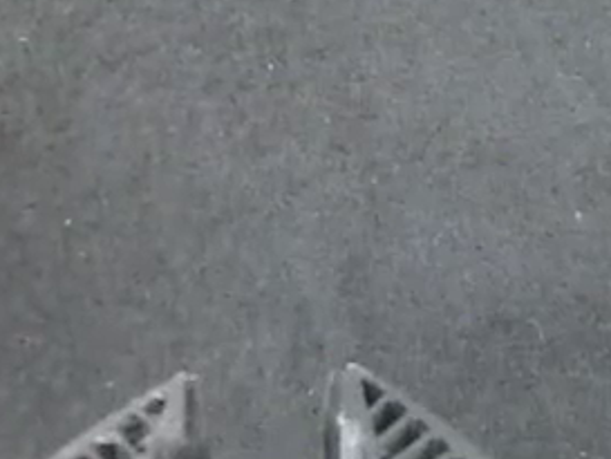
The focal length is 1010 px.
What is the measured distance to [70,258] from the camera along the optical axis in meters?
0.181

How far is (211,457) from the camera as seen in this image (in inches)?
6.62

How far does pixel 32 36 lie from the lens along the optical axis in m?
0.198

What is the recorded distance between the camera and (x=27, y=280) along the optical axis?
17.9 centimetres

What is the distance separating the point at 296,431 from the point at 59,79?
0.081 m

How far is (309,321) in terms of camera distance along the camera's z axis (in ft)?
0.580

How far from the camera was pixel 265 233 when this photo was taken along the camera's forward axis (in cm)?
18.3

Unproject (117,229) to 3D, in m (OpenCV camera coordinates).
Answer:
(-0.034, 0.000, 0.183)

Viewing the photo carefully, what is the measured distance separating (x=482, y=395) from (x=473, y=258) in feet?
0.081

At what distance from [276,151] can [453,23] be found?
4.3cm

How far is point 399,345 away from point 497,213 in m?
0.031

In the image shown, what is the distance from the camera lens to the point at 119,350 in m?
0.175

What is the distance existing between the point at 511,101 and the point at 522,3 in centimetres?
2.2

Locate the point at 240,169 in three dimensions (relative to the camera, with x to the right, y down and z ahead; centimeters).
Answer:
(-1.2, -1.1, 18.8)

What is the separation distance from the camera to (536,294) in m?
0.179

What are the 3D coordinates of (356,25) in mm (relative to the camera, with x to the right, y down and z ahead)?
(10, -39, 199)

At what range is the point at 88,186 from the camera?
18.6 centimetres

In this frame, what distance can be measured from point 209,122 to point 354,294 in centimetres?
4.3
